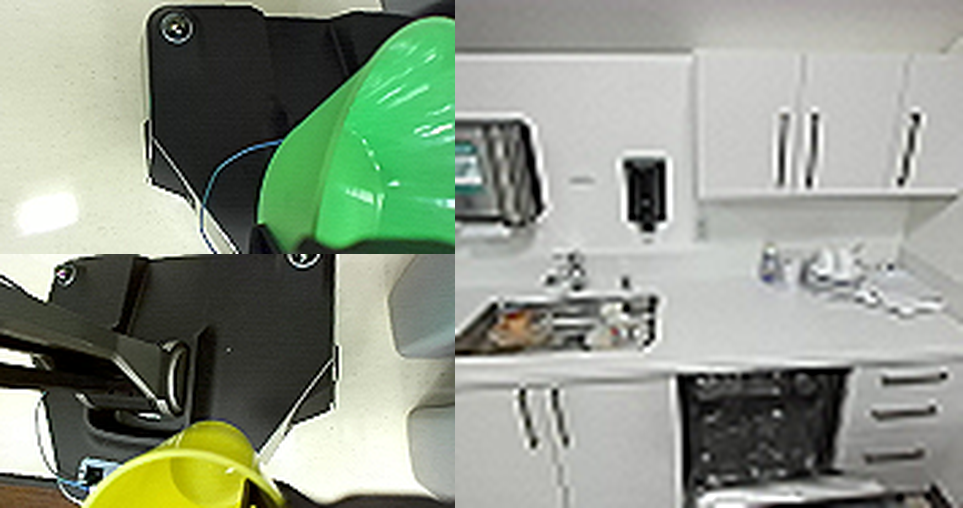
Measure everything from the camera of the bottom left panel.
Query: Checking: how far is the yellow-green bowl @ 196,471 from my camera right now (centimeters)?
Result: Close to 16.2 cm.
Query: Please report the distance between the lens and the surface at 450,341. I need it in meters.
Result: Depth: 0.474 m.
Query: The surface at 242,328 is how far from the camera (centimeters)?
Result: Maybe 43.6 cm.
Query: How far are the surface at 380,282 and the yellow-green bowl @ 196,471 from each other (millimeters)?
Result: Just about 741 mm.
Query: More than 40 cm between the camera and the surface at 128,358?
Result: no
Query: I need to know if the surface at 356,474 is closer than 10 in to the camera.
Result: no
